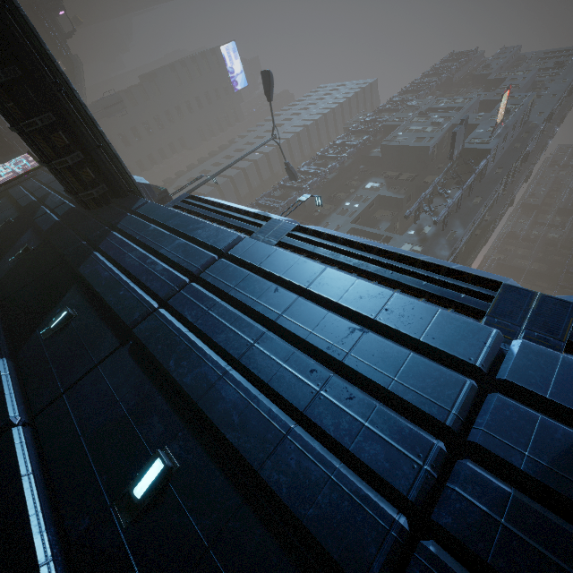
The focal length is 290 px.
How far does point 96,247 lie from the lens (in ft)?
32.0

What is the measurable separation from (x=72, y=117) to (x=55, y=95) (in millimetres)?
722

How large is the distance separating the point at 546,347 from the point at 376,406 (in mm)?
2707

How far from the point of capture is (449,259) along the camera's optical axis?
954 inches

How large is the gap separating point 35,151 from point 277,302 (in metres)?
12.3

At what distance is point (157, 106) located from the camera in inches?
2547

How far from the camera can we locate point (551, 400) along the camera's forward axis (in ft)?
11.0

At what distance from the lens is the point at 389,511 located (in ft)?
10.1

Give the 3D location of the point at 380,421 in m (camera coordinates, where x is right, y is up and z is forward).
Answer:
(1.21, -1.73, 3.68)

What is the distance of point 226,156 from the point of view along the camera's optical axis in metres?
58.0

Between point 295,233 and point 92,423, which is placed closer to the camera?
point 92,423

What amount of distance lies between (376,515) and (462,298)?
373 cm

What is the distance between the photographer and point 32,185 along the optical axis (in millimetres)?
18891

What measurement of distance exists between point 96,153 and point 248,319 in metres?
10.3

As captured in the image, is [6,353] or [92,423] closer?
[92,423]

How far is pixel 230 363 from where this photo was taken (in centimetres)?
517

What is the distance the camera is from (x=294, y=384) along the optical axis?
14.3 feet

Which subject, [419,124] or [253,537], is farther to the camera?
[419,124]

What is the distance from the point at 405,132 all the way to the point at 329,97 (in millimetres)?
40276

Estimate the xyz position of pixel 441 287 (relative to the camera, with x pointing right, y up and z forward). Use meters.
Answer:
(2.92, -0.03, 5.39)

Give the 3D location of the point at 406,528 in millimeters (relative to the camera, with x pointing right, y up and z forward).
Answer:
(1235, -2503, 2961)

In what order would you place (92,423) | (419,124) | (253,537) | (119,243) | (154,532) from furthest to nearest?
(419,124) > (119,243) > (92,423) > (154,532) > (253,537)

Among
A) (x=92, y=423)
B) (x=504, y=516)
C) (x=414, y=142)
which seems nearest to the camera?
(x=504, y=516)
